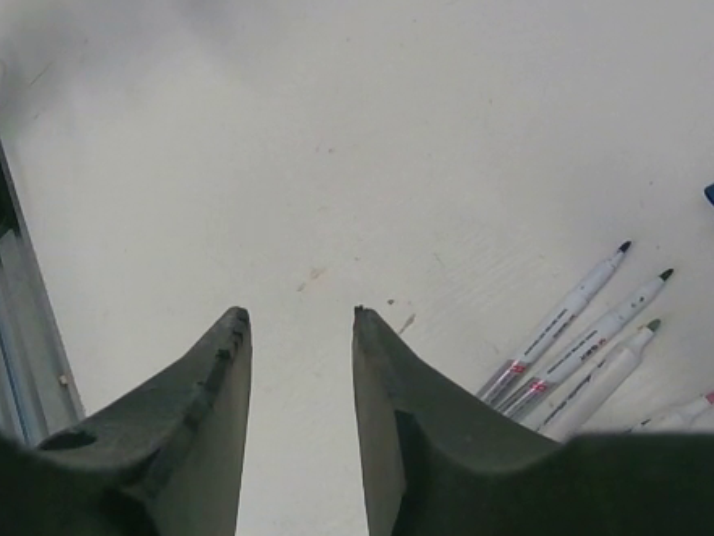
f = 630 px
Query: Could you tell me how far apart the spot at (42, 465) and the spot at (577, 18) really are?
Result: About 38.6cm, straight-line.
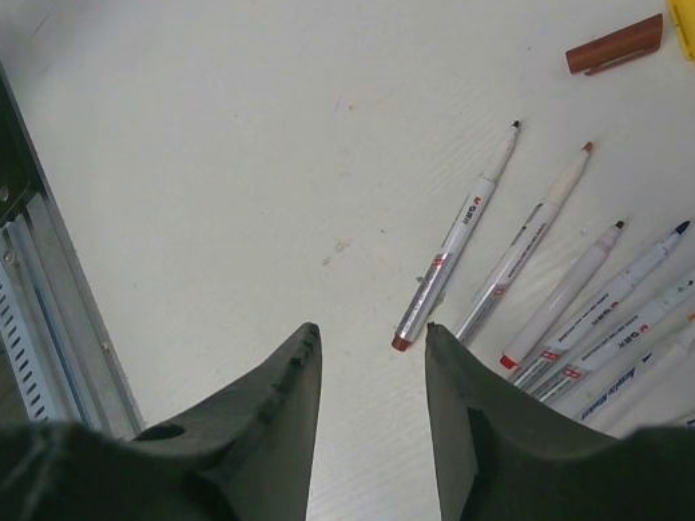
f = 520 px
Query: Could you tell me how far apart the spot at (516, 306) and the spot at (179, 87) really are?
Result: About 28.2cm, straight-line.
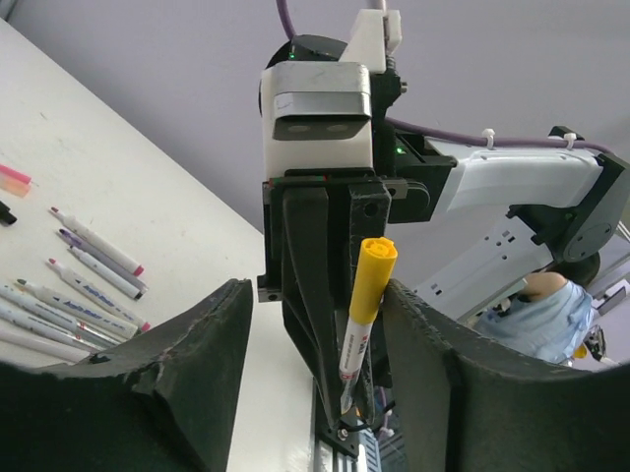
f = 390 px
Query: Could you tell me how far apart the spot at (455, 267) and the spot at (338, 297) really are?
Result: About 31.5cm, straight-line.
